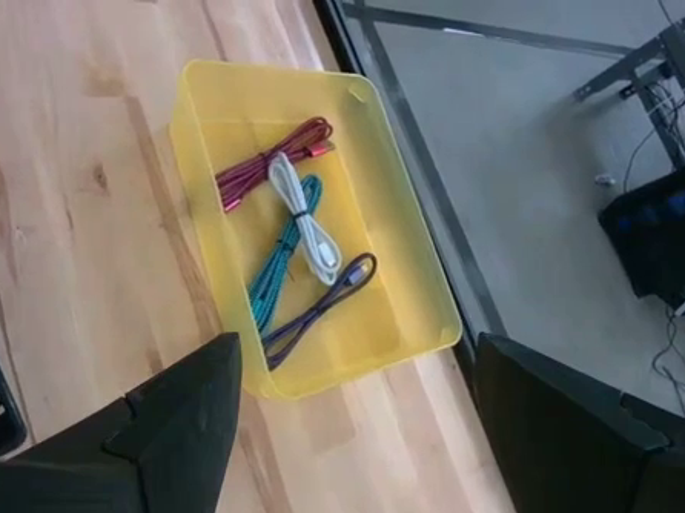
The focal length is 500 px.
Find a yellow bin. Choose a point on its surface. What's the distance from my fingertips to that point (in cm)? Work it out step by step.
Where the fingertips would meet: pixel (369, 361), depth ≈ 10.9 cm
Yellow bin: pixel (409, 292), depth ≈ 46.6 cm
Forward = object depth - fingertip depth = 46.6 - 10.9 = 35.7 cm
Right of the fingertips ≈ 7.2 cm
Down from the fingertips ≈ -0.3 cm
Distance = √(forward² + right² + down²) = √(35.7² + 7.2² + (-0.3)²) = 36.4 cm
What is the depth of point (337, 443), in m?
0.401
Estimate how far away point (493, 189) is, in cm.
210.1
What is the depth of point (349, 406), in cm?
41.8
